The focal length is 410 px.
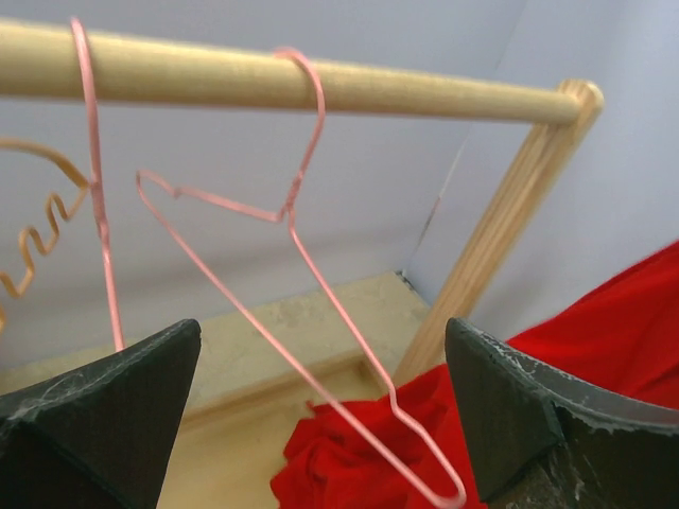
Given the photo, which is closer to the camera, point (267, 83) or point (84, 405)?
point (84, 405)

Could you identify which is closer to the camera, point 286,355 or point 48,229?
point 48,229

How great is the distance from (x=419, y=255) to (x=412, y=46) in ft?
1.72

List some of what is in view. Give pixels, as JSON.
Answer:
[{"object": "orange hanger", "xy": [42, 152]}]

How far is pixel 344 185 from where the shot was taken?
0.78m

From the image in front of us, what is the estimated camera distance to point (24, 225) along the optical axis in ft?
1.70

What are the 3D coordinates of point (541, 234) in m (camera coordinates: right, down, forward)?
(0.373, -0.044, 0.779)

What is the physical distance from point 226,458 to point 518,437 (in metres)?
0.61

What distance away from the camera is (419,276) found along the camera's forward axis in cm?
106.7

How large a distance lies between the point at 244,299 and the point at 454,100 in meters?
0.64

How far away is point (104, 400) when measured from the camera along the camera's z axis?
0.288ft

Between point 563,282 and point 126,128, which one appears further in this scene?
point 563,282

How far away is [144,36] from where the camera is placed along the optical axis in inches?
17.83

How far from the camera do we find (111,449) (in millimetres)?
91

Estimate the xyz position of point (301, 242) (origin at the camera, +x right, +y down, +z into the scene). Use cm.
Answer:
(-8.5, -3.1, 81.6)

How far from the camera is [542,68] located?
72.7 centimetres

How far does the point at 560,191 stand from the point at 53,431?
81.0 cm

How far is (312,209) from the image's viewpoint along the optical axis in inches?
30.39
